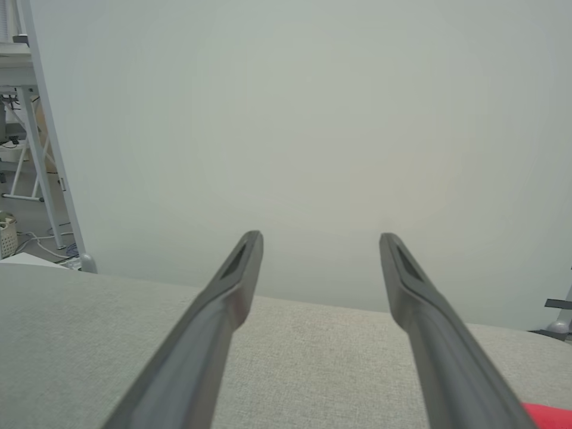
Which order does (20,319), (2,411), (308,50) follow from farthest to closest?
(308,50)
(20,319)
(2,411)

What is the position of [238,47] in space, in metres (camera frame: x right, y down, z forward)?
(-0.089, -0.311, 0.551)

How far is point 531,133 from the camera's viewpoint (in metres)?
0.461

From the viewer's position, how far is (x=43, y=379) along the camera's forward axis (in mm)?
309

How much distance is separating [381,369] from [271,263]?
1.311 feet

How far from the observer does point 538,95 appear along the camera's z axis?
1.440ft

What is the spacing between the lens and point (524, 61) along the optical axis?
1.413 ft

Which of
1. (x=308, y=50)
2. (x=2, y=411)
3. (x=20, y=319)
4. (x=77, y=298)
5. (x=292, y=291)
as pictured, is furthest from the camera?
(x=292, y=291)

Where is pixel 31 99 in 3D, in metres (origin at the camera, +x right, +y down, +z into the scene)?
(-1.127, -0.511, 1.338)

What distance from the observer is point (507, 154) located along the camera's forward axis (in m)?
0.482

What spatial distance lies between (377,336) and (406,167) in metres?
0.316

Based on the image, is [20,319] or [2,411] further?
[20,319]

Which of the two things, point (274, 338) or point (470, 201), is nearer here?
point (274, 338)

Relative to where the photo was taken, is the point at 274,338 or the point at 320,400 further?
the point at 274,338

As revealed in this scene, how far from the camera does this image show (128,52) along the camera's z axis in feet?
2.022

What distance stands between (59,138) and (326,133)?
0.659m

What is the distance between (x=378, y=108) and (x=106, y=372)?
544mm

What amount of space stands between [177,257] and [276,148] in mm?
390

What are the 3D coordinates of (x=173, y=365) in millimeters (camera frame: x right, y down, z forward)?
(-24, 33, 65)

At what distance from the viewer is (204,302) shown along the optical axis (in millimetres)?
82

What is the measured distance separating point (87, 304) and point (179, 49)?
48.2cm

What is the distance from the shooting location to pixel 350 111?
0.533 metres

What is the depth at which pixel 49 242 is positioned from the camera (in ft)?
5.047
